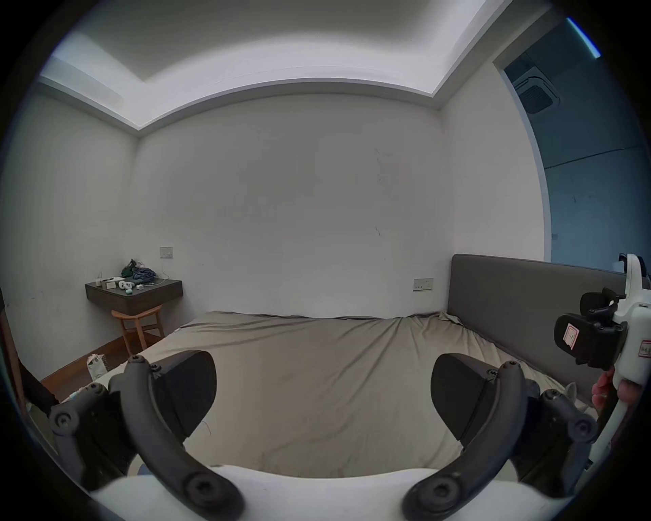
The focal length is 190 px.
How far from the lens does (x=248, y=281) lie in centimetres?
137.5

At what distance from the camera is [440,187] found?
1314mm

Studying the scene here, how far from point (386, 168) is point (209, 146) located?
1.49 metres

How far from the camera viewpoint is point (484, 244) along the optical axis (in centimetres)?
101.2

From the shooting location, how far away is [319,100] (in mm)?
1247

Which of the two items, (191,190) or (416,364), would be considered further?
(191,190)

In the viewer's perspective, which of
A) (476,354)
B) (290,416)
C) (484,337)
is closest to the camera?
(290,416)

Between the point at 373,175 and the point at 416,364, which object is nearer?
the point at 416,364

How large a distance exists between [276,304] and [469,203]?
5.396 ft

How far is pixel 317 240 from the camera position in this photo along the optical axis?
135.2cm

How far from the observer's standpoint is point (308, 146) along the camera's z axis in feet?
4.23

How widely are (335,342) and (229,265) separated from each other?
962mm

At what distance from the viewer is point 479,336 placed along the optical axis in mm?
905

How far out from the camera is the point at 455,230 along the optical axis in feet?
4.40

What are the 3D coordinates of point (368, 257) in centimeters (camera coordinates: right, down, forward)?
(30.3, -2.3, 136.2)

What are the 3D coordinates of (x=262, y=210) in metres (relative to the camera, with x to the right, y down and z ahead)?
(-0.462, -0.371, 1.331)

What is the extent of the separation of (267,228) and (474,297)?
5.033 ft

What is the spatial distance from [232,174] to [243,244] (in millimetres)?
570

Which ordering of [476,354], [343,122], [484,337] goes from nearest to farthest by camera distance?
[476,354], [484,337], [343,122]

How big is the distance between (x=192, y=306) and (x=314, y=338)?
114.6 centimetres

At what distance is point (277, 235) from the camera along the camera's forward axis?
1.35 meters

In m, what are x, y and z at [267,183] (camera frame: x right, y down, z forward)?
(-0.430, -0.574, 1.314)

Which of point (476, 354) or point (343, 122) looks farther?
point (343, 122)
